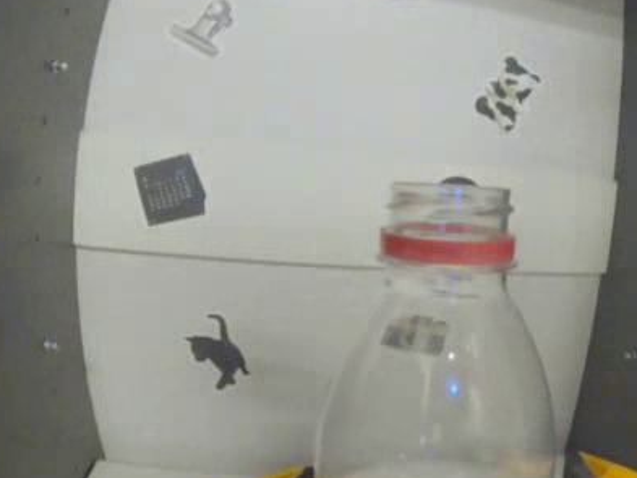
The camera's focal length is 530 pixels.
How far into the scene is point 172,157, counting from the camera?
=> 29.8 centimeters.
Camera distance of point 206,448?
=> 32.9 centimeters.
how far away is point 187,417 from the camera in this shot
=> 32.4 centimeters.
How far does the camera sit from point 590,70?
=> 30.4 centimeters.
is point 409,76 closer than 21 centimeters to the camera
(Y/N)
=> N.
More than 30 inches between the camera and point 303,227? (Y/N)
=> N.
